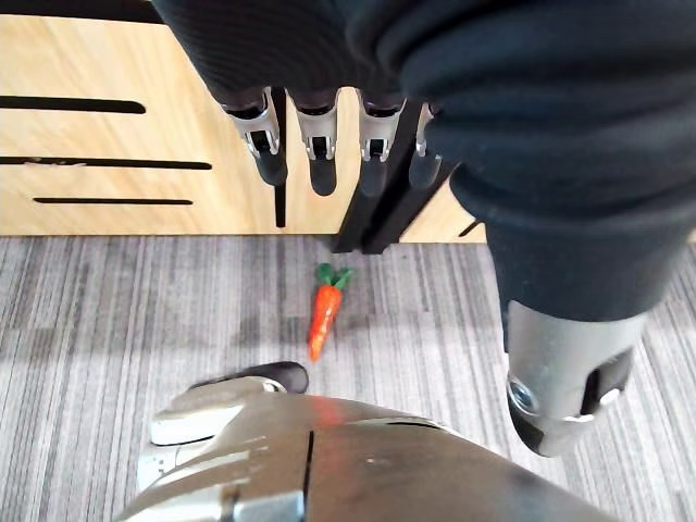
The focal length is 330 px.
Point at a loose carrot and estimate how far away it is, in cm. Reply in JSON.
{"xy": [324, 311], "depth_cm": 68.0}
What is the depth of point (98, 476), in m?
0.53
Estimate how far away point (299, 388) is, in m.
0.62
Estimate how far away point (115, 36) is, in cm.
26.4
